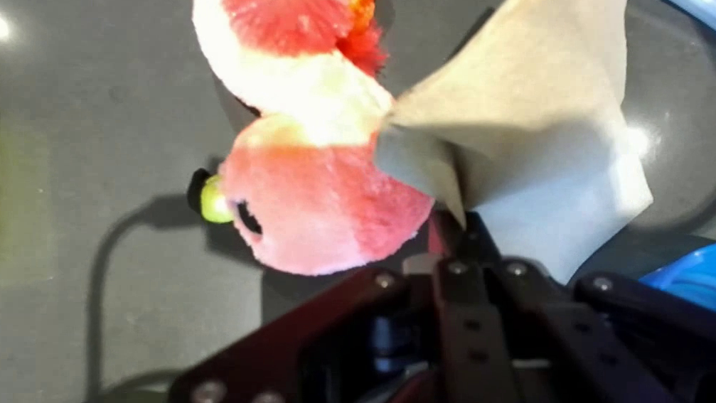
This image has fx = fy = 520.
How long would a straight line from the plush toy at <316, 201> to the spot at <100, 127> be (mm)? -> I'd say 136 mm.
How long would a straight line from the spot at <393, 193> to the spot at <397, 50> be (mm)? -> I'd say 109 mm.
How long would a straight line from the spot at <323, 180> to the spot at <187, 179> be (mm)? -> I'd say 96 mm.
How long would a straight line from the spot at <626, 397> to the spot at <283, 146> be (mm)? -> I'd say 147 mm.
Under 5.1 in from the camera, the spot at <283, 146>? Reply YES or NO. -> NO.
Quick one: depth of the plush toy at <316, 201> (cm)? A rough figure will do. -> Its depth is about 20 cm.
